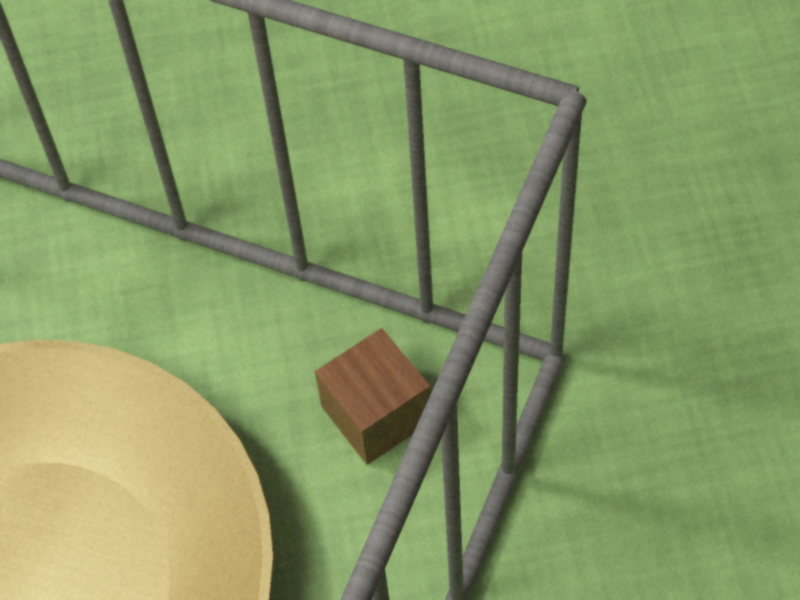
distance from camera to the block near x=373, y=395? Answer: Approximately 55.1 centimeters
From where this photo was taken, how far away is the spot at pixel x=697, y=128? Answer: Approximately 62.7 centimeters
How far does the spot at pixel x=796, y=147 lie from the point of view of this shot? Answer: Approximately 62.1 centimeters
50 centimeters — is the spot at pixel x=709, y=272 closer than that to the camera? Reply YES or NO. Answer: NO
